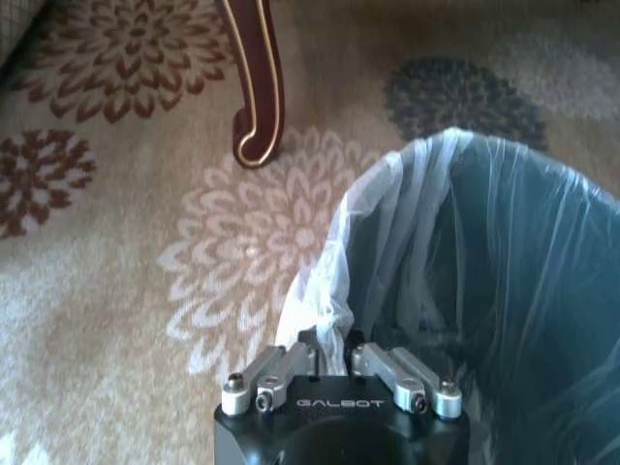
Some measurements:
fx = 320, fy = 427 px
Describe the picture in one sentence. A black and silver robot gripper holds the edge of a translucent plastic liner in a bin, on a beige floral carpet near a curved, dark red furniture leg with gold trim.
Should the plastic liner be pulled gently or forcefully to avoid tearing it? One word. Gently
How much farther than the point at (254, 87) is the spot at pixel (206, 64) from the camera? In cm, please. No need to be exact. 27 centimetres
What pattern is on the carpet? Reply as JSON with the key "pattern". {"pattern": "floral"}
